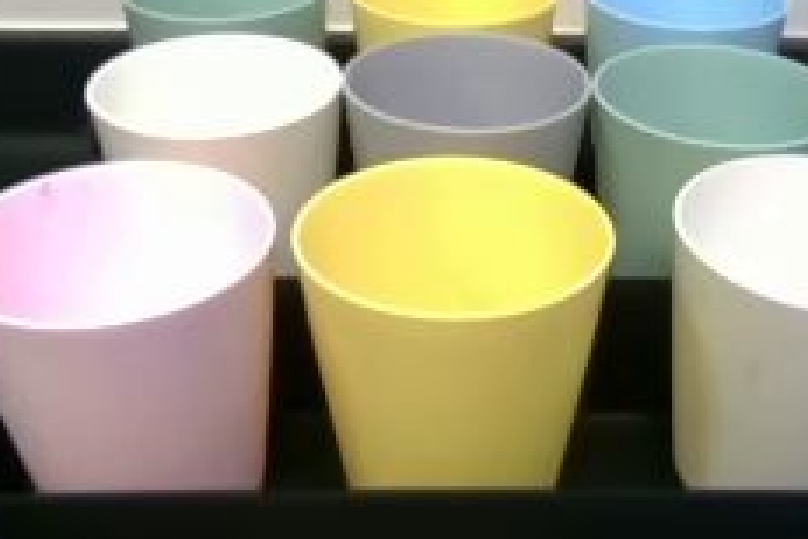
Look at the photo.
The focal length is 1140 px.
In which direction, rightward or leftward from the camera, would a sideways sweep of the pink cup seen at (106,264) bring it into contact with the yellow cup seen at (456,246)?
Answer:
Rightward
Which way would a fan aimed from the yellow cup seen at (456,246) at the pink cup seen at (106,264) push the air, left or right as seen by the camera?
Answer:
Left
